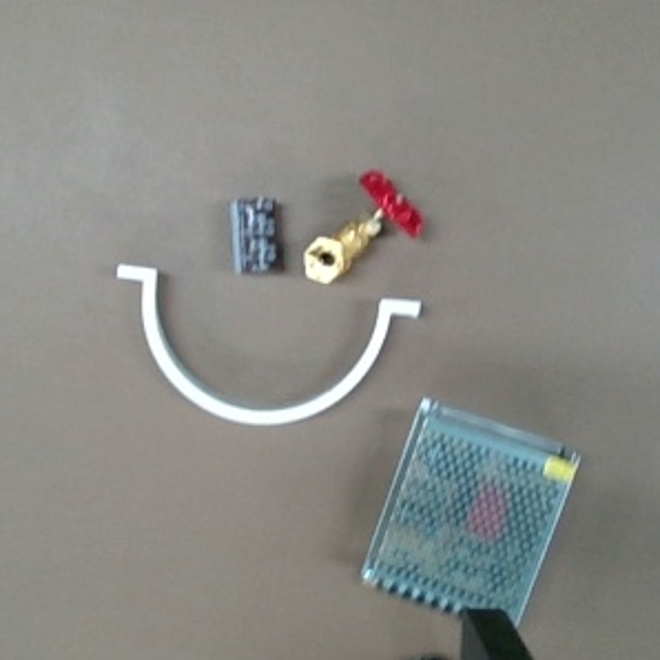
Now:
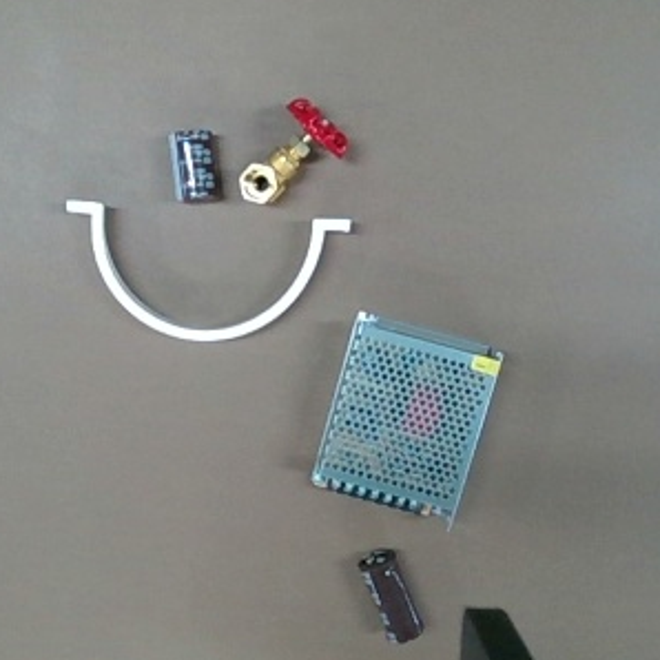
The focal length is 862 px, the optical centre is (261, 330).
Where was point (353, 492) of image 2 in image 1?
[406, 594]
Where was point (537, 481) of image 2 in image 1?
[606, 594]
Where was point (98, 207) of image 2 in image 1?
[151, 273]
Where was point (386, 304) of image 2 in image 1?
[453, 394]
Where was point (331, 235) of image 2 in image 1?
[398, 319]
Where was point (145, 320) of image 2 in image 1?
[192, 396]
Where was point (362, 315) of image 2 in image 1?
[426, 404]
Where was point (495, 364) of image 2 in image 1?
[570, 466]
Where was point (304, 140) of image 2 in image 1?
[376, 216]
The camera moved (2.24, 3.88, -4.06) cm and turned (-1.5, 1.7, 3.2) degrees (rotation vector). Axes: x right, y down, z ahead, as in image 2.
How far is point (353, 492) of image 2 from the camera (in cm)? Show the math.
In image 1: (406, 594)
Lens distortion: small
With the camera's turn undone = (406, 594) rotated by (1.5, -1.7, -3.2) degrees = (393, 561)
Parallax in y = 561 − 492 = 69 px
Pixels from centre = 561 − 330 = 231 px
Depth = (focal length × move down − pixels from centre × move ahead) / parallax = (862 × 3.88 − 231 × (-4.06)) / 69 = (3344.56 − (-937.86)) / 69 = 4282.42 / 69 = 62.1 cm
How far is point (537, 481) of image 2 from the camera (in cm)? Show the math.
In image 1: (606, 594)
Lens distortion: small
With the camera's turn undone = (606, 594) rotated by (1.5, -1.7, -3.2) degrees = (588, 548)
Parallax in y = 548 − 481 = 67 px
Pixels from centre = 548 − 330 = 218 px
Depth = (focal length × move down − pixels from centre × move ahead) / parallax = (862 × 3.88 − 218 × (-4.06)) / 67 = (3344.56 − (-885.08)) / 67 = 4229.64 / 67 = 63.1 cm
